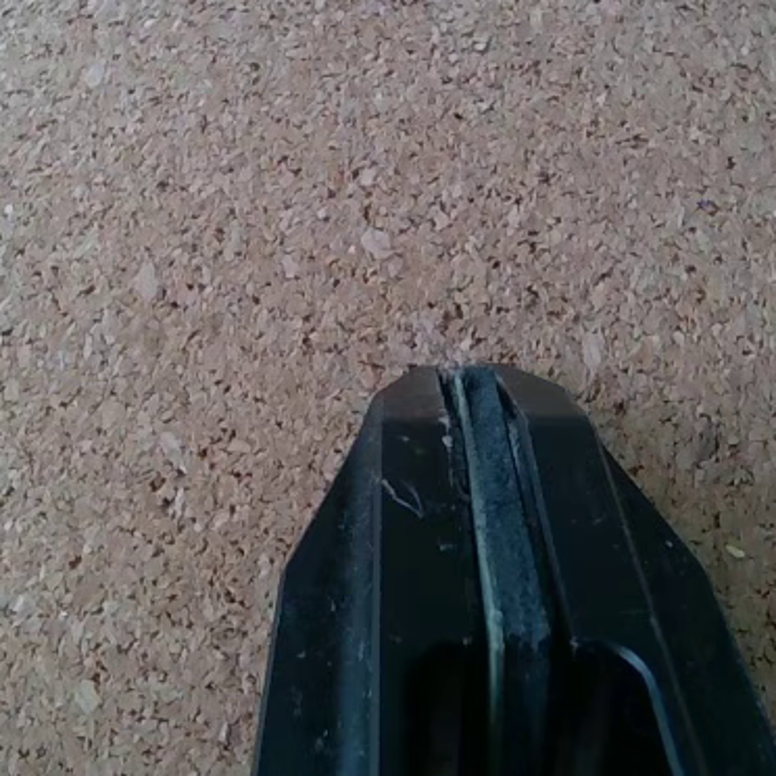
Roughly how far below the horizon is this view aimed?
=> 72°
